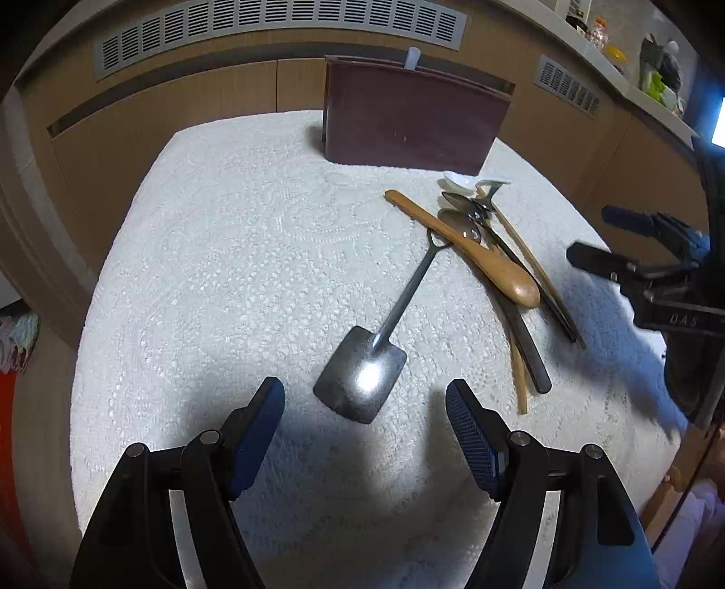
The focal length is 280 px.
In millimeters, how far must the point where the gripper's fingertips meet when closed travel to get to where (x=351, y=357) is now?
12

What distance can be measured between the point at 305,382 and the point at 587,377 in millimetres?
181

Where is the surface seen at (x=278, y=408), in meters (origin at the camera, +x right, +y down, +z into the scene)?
(-0.034, 0.041, 0.104)

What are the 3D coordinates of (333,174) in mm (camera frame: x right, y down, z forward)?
(-26, -116, 226)

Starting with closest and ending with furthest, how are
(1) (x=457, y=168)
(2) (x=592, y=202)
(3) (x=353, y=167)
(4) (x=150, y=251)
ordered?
(4) (x=150, y=251), (3) (x=353, y=167), (1) (x=457, y=168), (2) (x=592, y=202)

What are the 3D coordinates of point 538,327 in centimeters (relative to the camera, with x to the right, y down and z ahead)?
(11.6, 1.4, 15.9)

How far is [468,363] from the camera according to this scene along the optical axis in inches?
5.43

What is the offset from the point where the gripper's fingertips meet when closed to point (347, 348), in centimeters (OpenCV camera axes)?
(-0.7, -1.4, 0.4)

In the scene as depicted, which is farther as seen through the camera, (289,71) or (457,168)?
(289,71)

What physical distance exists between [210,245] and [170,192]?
4.05 inches

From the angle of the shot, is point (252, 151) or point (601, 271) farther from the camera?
point (252, 151)

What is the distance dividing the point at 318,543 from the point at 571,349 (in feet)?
0.621

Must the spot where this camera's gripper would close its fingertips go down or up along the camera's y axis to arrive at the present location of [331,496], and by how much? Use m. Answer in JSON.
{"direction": "down", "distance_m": 0.042}

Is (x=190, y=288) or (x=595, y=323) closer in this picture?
(x=190, y=288)

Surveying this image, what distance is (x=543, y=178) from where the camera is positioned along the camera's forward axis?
330mm

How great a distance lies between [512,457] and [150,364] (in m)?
0.162

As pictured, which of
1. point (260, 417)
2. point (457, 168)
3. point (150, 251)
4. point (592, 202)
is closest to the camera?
point (260, 417)

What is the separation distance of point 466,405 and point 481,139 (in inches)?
10.49

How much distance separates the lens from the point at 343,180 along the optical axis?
0.222 metres

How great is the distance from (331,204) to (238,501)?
0.643 ft

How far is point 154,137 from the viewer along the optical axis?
28.5cm

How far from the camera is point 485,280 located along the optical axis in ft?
0.577

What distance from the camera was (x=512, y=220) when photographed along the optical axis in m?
0.231

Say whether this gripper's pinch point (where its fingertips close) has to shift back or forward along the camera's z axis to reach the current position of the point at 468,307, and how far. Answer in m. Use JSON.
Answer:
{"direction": "forward", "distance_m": 0.030}

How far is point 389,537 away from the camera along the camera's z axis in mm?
85

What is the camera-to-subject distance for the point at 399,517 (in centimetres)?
9.1

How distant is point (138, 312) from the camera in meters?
0.125
